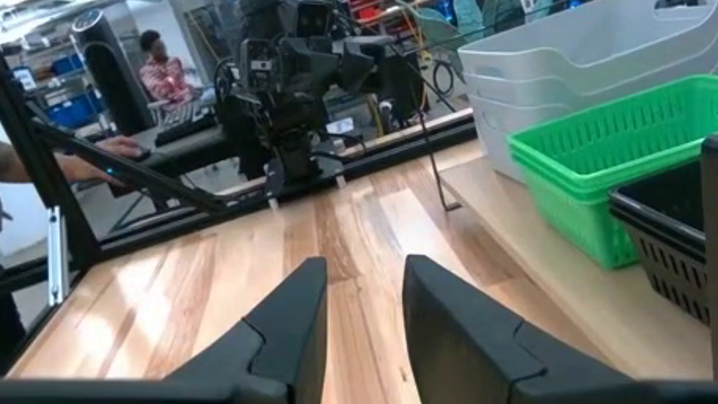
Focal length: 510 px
Operator: Checking: how far is the surface at <404, 165> from my camera right now?
1. 16.7 in 2. 49.2 in 3. 28.7 in
Robot: 3
Operator: How do the surface at <450, 222> and the surface at <417, 87> compare, which is closer to the camera?
1. the surface at <450, 222> 2. the surface at <417, 87>
Robot: 1
Operator: does the surface at <380, 184> exceed 10 in in distance from the camera
1. Yes 2. No
Robot: 1
Operator: Tell me the depth offset from the surface at <318, 79> to the surface at <346, 192>.
1. 4.0 in 2. 10.3 in 3. 6.4 in
Robot: 1
Operator: How far does the camera sit from the surface at <223, 260>?
1. 24.5 in 2. 53.0 in 3. 11.3 in
Robot: 1
Operator: Roughly how far is the surface at <346, 192> from the surface at <404, 165> in the actual scene?
1. 2.5 in 2. 5.5 in 3. 3.7 in 4. 8.2 in
Robot: 3
